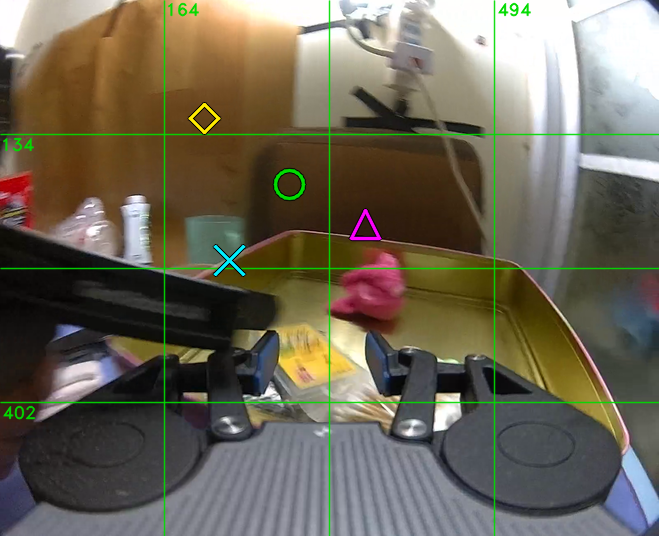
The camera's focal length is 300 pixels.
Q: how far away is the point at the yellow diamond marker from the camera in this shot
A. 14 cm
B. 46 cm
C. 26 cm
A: B.
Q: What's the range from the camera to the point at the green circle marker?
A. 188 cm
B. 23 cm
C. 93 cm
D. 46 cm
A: D.
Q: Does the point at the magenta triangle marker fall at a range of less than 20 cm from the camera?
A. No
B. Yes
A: A.
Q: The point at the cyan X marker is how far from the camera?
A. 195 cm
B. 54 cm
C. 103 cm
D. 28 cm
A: D.
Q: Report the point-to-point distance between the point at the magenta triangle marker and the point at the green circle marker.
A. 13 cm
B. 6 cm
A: A.
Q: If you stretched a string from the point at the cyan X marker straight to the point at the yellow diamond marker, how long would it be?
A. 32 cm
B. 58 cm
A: A.
